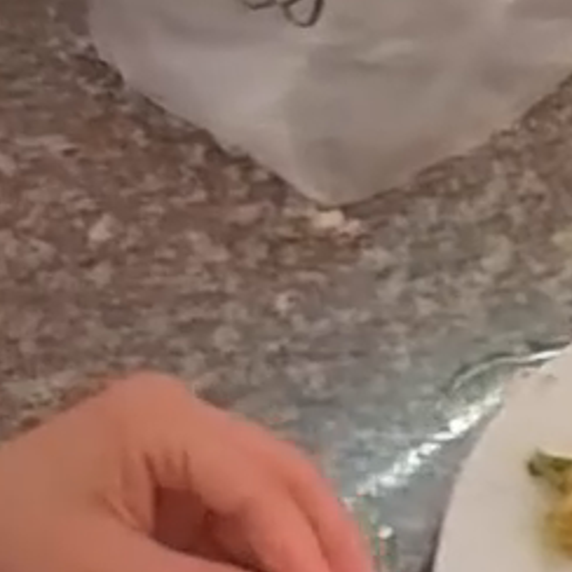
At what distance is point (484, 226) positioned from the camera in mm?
562

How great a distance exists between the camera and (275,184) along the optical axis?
0.561 metres

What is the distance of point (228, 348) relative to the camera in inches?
20.59

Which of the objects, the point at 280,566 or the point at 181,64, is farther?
the point at 181,64

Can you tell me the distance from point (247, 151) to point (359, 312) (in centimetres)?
8.1

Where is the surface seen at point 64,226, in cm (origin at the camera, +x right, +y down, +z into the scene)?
(-8.4, -2.3, 54.5)

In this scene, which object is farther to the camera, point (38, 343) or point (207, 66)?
point (207, 66)

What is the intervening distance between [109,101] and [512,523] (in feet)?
0.758

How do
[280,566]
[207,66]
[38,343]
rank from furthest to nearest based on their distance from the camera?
[207,66] > [38,343] > [280,566]

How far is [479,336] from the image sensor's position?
0.534 m

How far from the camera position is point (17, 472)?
38.5cm

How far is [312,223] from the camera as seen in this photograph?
554 millimetres

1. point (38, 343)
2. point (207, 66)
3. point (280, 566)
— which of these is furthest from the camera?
point (207, 66)

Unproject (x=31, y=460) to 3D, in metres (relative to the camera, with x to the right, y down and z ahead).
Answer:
(-0.067, 0.046, 0.384)

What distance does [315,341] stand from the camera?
1.728 feet

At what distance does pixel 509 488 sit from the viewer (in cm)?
47.6

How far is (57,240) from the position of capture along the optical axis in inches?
21.30

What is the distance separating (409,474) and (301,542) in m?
0.131

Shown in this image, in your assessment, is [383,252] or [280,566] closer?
[280,566]

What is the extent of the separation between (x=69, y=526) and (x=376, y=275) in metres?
0.204

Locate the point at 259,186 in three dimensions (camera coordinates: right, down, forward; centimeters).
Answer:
(-1.0, -3.9, 56.1)

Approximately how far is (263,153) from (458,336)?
0.103 meters

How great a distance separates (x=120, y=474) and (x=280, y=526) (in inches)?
1.68
